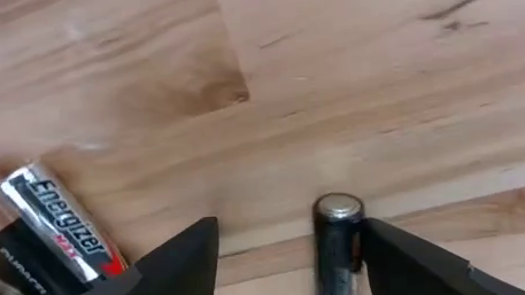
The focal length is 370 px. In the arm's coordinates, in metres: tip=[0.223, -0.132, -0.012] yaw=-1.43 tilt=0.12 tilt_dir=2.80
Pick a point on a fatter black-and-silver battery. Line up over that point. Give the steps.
Fatter black-and-silver battery: at (41, 235)
Spot straight below the gripper: (295, 215)
Error right in the image ≈ -0.078 m
Error up in the image ≈ -0.002 m
Image right, in the arm's axes = (cos(yaw), sin(yaw)) = (cos(-1.43), sin(-1.43)) = (0.140, -0.990)
Image up, in the arm's axes = (-sin(yaw), cos(yaw)) = (0.990, 0.140)
Move = error right × image right + error up × image up = -0.078 × (0.140, -0.990) + (-0.002) × (0.990, 0.140) = (-0.013, 0.077) m
Goal = tip + move = (0.223, -0.132) + (-0.013, 0.077) = (0.210, -0.055) m
Distance to move = √((-0.013)² + 0.077²) = 0.078 m
Lined up to begin with (within 0.02 m)? 0.078 ≥ 0.02, so no
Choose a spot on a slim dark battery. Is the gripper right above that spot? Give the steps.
Slim dark battery: at (336, 266)
Spot straight below the gripper: (295, 215)
Error right in the image ≈ 0.013 m
Error up in the image ≈ -0.011 m
Image right, in the arm's axes = (cos(yaw), sin(yaw)) = (cos(-1.43), sin(-1.43)) = (0.140, -0.990)
Image up, in the arm's axes = (-sin(yaw), cos(yaw)) = (0.990, 0.140)
Move = error right × image right + error up × image up = 0.013 × (0.140, -0.990) + (-0.011) × (0.990, 0.140) = (-0.009, -0.014) m
Goal = tip + move = (0.223, -0.132) + (-0.009, -0.014) = (0.214, -0.146) m
Distance to move = √((-0.009)² + (-0.014)²) = 0.017 m
Lined up (within 0.02 m)? 0.017 < 0.02, so yes
